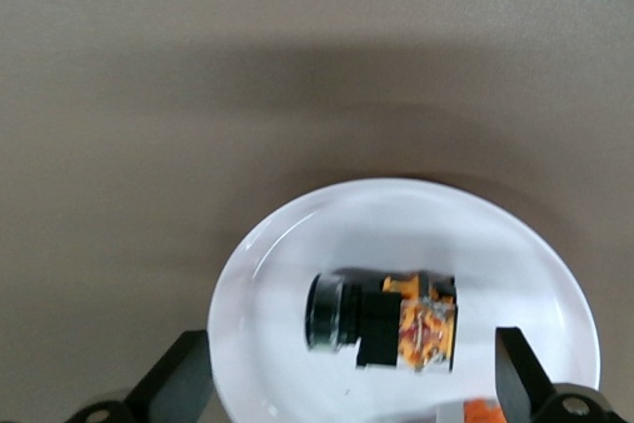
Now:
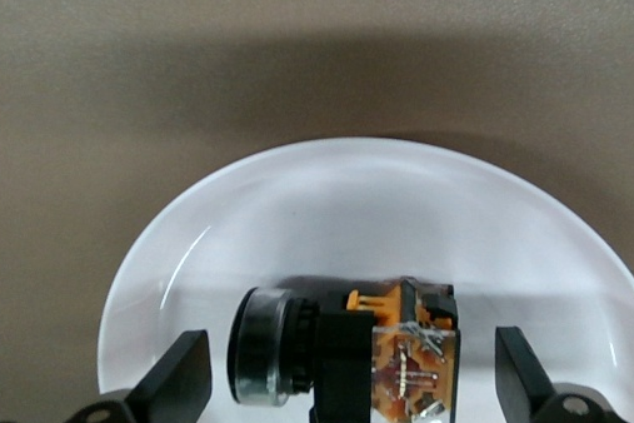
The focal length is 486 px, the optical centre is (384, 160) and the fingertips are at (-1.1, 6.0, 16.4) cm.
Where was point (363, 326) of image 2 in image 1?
[394, 302]
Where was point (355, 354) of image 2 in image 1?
[388, 320]
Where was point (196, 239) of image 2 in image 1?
[279, 238]
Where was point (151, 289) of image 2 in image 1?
[247, 269]
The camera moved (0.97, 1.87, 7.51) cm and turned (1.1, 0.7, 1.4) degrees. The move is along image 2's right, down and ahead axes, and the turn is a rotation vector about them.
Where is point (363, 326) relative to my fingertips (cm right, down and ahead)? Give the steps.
Same point in image 1: (394, 302)
Lens distortion: small
Without the rotation = (394, 302) rotated by (-1.1, -0.7, -1.4) degrees = (392, 312)
Shift in x = 392 − 363 = 29 px
Pixels from centre = 392 − 384 = 8 px
Depth = (focal length × move right − pixels from centre × move ahead) / shift = (486 × 0.97 − 8 × 7.51) / 29 = (471.42 − 60.08) / 29 = 411.34 / 29 = 14.2 cm
Right of the camera = (x − centre x) × depth / focal length = (363 − 384) × 14.2 / 486 = -0.6 cm
Down from the camera = (y − centre y) × depth / focal length = (326 − 160) × 14.2 / 486 = 4.9 cm
Offset = (right, down, depth) − fingertips = (-0.6, 4.9, 14.2) − (-1.1, 6.0, 16.4) = (0.5, -1.1, -2.2) cm
Between the fingers? maybe
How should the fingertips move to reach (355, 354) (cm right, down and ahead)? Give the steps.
Same point in image 1: (388, 320)
Lens distortion: small
Without the rotation = (388, 320) rotated by (-1.1, -0.7, -1.4) degrees = (386, 330)
Shift in x = 386 − 355 = 31 px
Pixels from centre = 386 − 384 = 2 px
Depth = (focal length × move right − pixels from centre × move ahead) / shift = (486 × 0.97 − 2 × 7.51) / 31 = (471.42 − 15.02) / 31 = 456.4 / 31 = 14.7 cm
Right of the camera = (x − centre x) × depth / focal length = (355 − 384) × 14.7 / 486 = -0.9 cm
Down from the camera = (y − centre y) × depth / focal length = (354 − 160) × 14.7 / 486 = 5.9 cm
Offset = (right, down, depth) − fingertips = (-0.9, 5.9, 14.7) − (-1.1, 6.0, 16.4) = (0.2, -0.1, -1.7) cm
Between the fingers? yes
